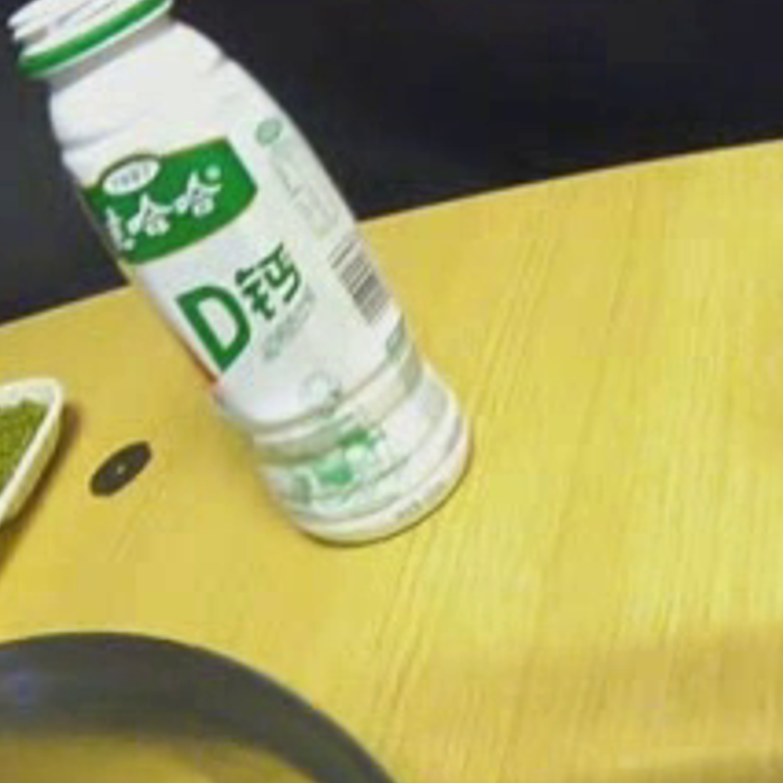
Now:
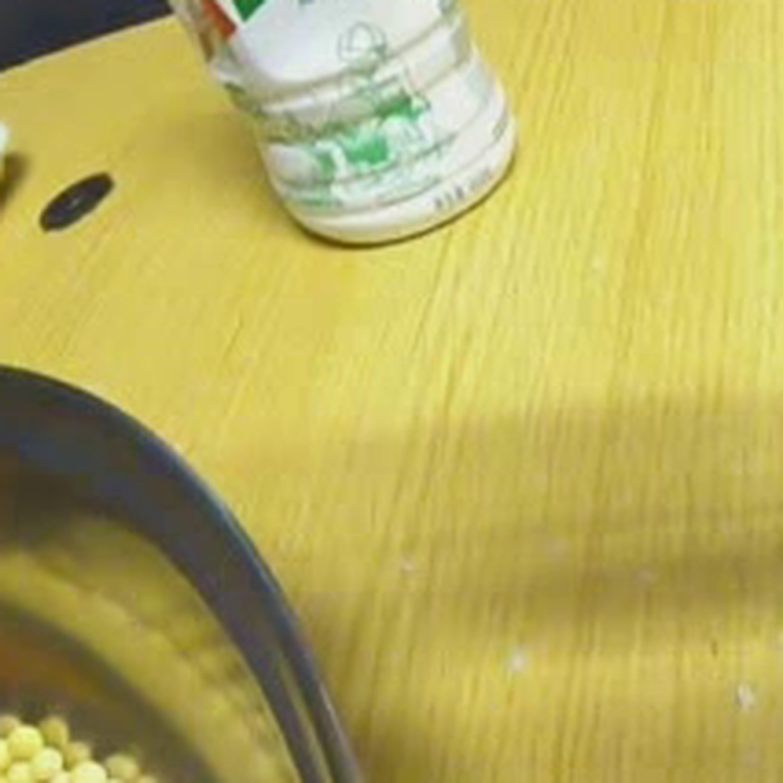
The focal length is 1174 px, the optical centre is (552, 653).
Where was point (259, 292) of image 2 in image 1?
[264, 578]
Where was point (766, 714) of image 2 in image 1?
out of view
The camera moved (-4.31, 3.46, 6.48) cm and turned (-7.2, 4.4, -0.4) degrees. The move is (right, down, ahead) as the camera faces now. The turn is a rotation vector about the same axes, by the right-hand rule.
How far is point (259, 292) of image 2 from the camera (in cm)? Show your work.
In image 1: (264, 578)
Lens distortion: too large to triangulate
Depth by eye: about 28.4 cm
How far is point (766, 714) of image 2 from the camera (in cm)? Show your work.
In image 1: out of view, so can't triangulate
Depth by eye: about 18.7 cm
